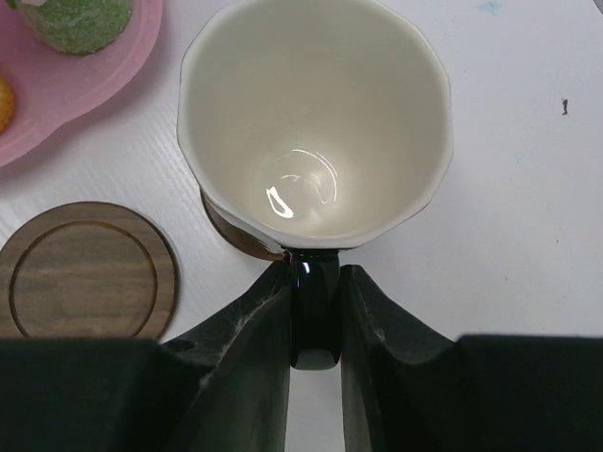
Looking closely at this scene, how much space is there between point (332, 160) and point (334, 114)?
1.6 cm

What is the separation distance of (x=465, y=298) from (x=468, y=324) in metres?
0.01

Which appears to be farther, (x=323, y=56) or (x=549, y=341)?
(x=323, y=56)

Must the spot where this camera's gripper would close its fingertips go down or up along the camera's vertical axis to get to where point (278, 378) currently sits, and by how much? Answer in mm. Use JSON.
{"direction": "down", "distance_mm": 24}

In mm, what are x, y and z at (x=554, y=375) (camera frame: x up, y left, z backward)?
(-12, -20, -31)

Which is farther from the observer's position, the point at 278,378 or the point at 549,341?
the point at 278,378

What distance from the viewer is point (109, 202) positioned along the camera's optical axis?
0.718 feet

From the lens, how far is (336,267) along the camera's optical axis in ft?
0.41

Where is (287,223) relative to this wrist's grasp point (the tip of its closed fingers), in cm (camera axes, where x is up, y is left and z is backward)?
(1.8, 1.1, 0.0)

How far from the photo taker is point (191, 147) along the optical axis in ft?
0.36

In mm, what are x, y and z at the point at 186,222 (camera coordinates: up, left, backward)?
(2, 63, -226)

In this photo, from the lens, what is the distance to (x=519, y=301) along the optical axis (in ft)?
0.81

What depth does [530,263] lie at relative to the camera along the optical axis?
0.818ft

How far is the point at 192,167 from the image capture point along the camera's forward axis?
11.0cm

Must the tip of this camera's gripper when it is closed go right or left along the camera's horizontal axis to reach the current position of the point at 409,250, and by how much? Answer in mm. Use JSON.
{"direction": "right", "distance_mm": 59}

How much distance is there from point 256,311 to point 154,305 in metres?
0.13

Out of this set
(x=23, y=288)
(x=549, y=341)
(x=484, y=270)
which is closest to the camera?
(x=549, y=341)

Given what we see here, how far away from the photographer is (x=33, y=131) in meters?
0.21

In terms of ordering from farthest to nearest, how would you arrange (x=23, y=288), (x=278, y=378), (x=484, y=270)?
(x=484, y=270)
(x=23, y=288)
(x=278, y=378)

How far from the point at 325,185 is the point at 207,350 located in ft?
0.28

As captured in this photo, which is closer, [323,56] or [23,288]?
[323,56]

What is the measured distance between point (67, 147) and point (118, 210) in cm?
4.4

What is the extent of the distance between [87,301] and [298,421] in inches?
5.02

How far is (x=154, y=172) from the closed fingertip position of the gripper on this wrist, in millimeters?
124

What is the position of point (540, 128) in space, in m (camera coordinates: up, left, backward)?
(0.065, -0.159, -0.260)

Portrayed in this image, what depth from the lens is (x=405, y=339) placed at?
79mm

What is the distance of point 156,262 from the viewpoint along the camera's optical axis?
0.22 metres
